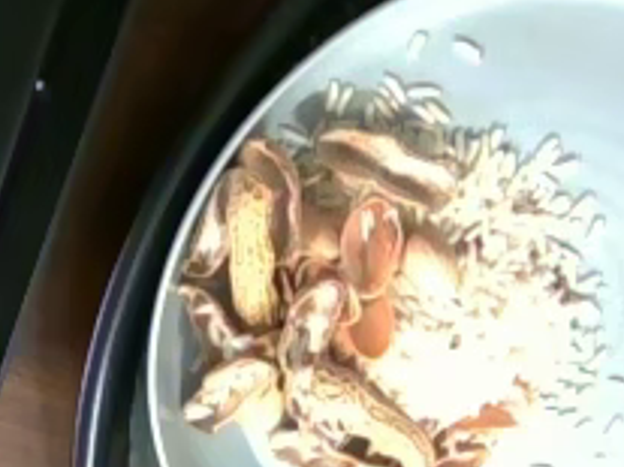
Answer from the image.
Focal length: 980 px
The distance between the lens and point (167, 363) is 23 centimetres.
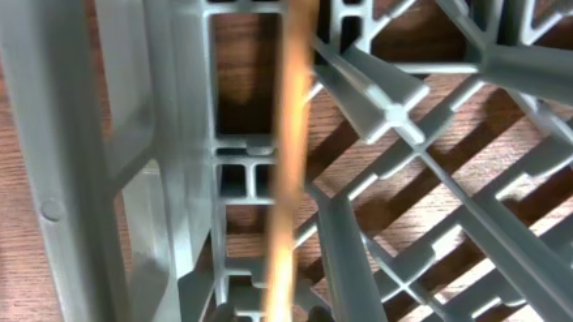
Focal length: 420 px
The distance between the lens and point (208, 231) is 15 centimetres.
